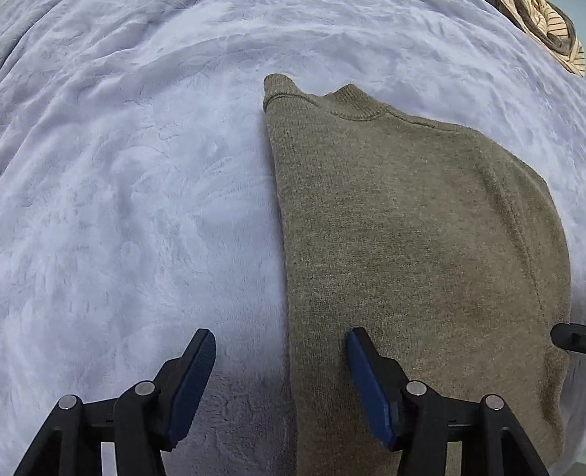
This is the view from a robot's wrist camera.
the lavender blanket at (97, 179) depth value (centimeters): 17.5
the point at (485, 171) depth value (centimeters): 15.9
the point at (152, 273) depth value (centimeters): 15.7
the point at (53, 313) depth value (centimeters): 13.6
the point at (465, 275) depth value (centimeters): 12.9
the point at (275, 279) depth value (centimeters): 15.6
